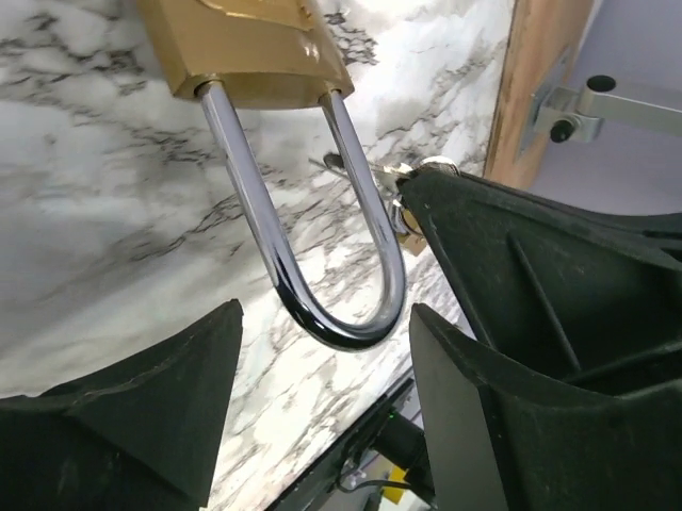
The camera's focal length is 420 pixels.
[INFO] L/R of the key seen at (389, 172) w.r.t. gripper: right
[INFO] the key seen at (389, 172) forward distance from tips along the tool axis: 2.6 cm
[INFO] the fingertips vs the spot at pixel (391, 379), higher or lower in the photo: higher
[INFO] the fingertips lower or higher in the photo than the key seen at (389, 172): lower
